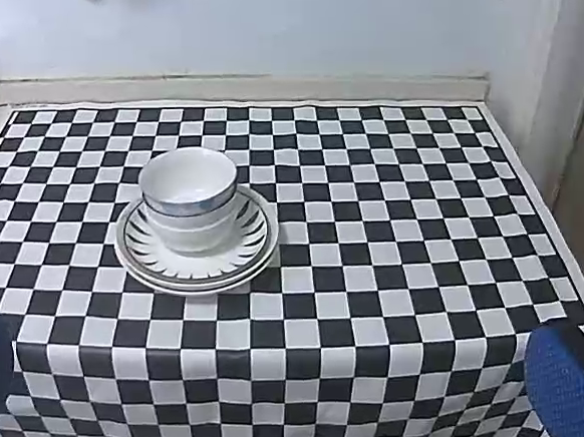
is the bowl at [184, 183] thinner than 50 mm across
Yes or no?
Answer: no
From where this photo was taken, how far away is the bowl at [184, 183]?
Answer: 715 mm
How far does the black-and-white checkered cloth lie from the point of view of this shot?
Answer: 659 mm
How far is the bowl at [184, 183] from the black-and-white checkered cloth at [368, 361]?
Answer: 293 mm
